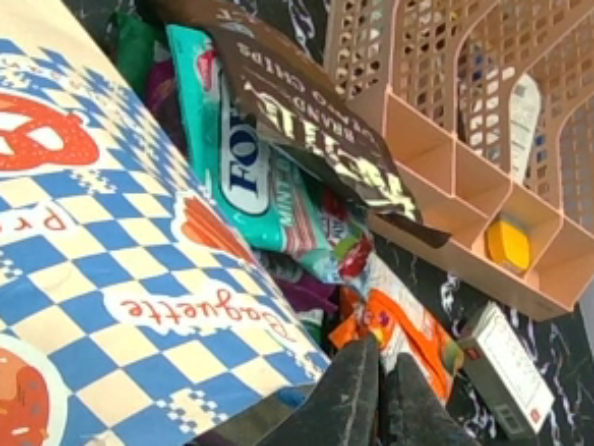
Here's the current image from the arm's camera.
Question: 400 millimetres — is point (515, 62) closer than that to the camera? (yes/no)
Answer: no

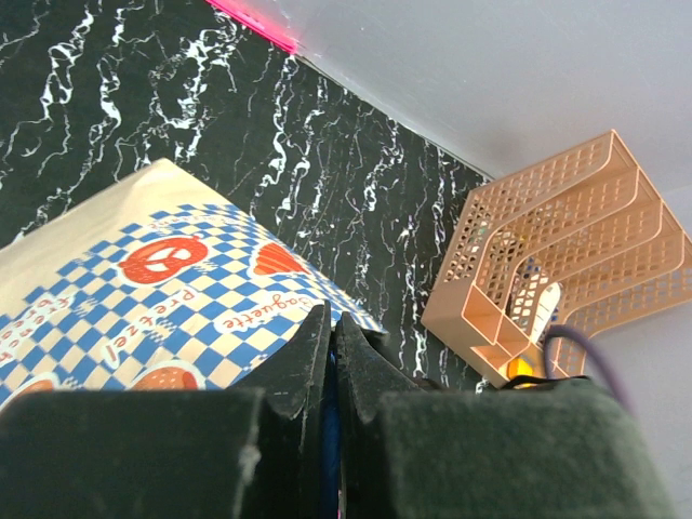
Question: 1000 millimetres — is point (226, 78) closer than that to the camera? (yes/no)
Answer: yes

